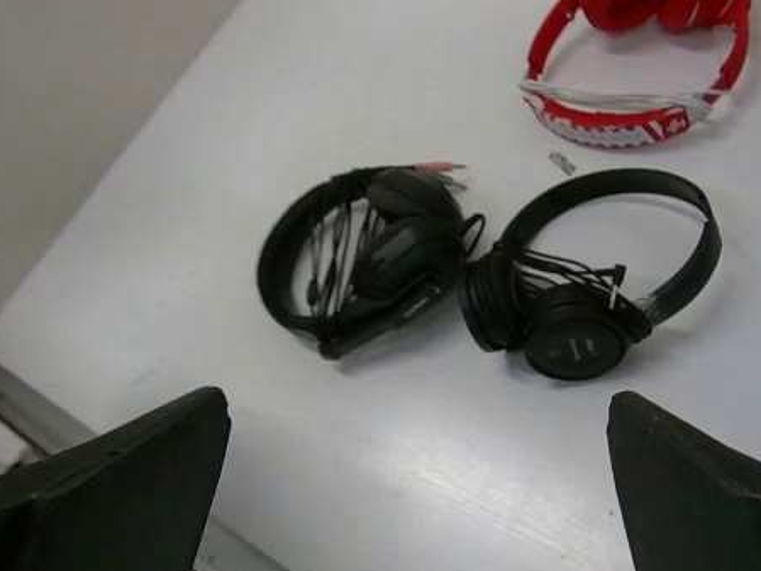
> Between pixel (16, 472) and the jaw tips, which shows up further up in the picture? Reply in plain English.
In the picture, the jaw tips appear further up.
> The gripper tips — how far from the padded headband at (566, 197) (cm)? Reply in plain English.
Right now, the padded headband at (566, 197) is 40.6cm from the gripper tips.
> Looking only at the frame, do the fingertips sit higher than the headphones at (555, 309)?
No.
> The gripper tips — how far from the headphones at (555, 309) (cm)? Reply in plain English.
Right now, the headphones at (555, 309) is 28.8cm from the gripper tips.
